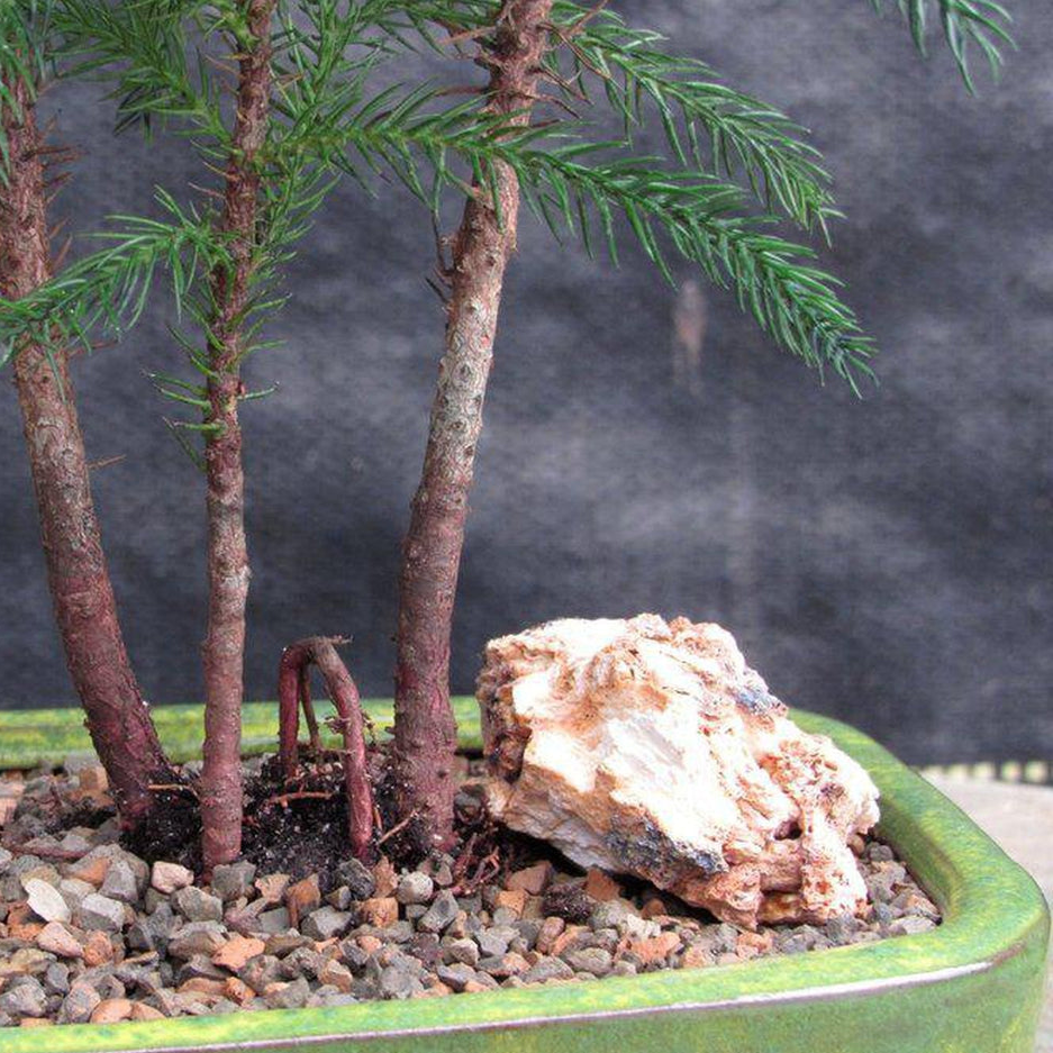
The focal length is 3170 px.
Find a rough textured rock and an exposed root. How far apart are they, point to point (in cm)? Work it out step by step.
Rough textured rock: at (670, 768), depth: about 40.2 cm
Exposed root: at (341, 724), depth: about 40.3 cm
Gap across the image: about 4.2 cm
Depth gap = 40.3 - 40.2 = 0.1 cm
Total distance = sqrt(gap across the image^2 + depth gap^2) = sqrt(4.2^2 + 0.1^2) = 4.2 cm
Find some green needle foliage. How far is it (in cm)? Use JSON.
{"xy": [702, 243], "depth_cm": 38.5}
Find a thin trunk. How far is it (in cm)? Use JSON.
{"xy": [66, 491], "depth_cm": 41.7}
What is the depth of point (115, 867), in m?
0.413
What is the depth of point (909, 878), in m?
0.414
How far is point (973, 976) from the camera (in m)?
0.366
